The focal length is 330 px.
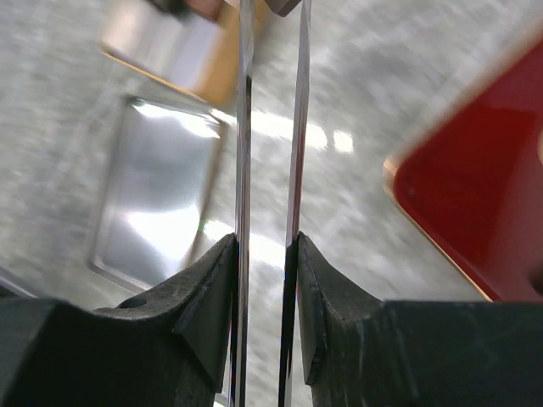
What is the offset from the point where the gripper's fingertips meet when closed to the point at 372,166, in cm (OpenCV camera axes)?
(8.3, -4.7, 12.5)

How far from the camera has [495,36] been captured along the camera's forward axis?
0.804 feet

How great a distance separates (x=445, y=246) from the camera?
0.822ft

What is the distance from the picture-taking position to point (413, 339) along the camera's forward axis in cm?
3.1

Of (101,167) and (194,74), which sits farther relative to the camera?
(101,167)

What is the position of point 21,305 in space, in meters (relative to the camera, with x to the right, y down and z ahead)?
(-0.026, 0.011, 0.034)

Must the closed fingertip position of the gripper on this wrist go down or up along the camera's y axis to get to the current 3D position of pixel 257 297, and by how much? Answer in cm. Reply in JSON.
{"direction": "down", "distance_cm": 7.0}

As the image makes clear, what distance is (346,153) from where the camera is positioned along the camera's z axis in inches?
11.05

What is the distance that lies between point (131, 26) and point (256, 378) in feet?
1.16

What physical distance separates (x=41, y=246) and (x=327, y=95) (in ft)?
1.23

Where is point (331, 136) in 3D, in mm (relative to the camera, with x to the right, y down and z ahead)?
(45, -56, 285)

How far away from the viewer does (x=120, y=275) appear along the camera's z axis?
359mm

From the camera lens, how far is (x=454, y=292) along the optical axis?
25.6cm

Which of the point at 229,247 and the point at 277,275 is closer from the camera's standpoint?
the point at 229,247

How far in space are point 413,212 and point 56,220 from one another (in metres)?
0.39

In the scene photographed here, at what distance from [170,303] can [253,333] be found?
0.26 metres

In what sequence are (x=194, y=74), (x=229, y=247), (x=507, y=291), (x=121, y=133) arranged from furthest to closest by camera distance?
(x=121, y=133) → (x=194, y=74) → (x=507, y=291) → (x=229, y=247)

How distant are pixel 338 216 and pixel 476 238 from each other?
104 millimetres

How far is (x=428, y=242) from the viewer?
261 millimetres

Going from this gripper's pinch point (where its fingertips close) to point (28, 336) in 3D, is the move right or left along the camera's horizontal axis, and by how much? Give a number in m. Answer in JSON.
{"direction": "left", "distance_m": 0.019}

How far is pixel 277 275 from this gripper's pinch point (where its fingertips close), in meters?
0.16

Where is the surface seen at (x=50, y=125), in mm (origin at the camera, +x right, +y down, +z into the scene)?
(-269, -91, 390)

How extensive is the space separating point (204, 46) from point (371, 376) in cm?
34.5

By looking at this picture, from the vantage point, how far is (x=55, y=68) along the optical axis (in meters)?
0.39

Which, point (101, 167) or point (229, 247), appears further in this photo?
point (101, 167)

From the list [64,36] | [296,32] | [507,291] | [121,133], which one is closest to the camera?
[507,291]

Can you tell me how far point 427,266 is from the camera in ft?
0.86
